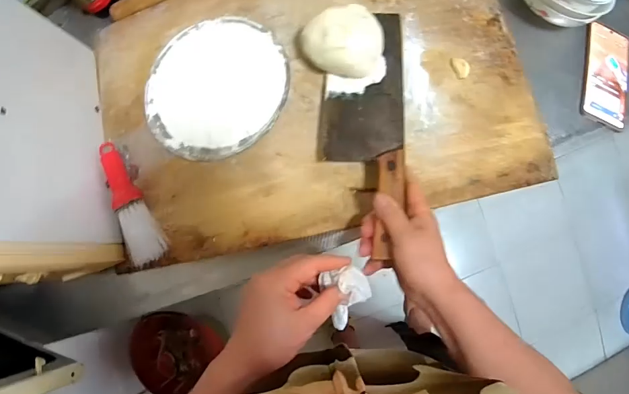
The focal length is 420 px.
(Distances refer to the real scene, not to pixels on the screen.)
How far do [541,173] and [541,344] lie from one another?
1002mm

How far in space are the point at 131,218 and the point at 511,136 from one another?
0.489 meters

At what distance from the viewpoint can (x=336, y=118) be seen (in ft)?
1.556

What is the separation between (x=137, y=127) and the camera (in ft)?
1.765

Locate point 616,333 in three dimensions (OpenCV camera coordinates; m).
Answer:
(1.143, 0.498, 1.190)

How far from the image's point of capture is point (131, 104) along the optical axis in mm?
538

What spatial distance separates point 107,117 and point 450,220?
1.028m

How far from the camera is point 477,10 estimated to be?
50.1 centimetres

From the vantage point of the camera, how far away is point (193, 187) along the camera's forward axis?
517 millimetres

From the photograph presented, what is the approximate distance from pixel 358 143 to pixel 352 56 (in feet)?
0.332

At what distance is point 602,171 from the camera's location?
1201mm

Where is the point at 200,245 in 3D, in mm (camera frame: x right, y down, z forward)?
(-144, 60, 505)

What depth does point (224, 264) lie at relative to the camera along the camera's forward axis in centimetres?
52.8

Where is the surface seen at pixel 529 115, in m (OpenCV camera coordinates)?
(0.281, -0.108, 0.484)

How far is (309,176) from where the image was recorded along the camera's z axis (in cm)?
49.9

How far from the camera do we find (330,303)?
1.188 ft

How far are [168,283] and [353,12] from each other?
0.427 meters

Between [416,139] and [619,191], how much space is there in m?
1.215
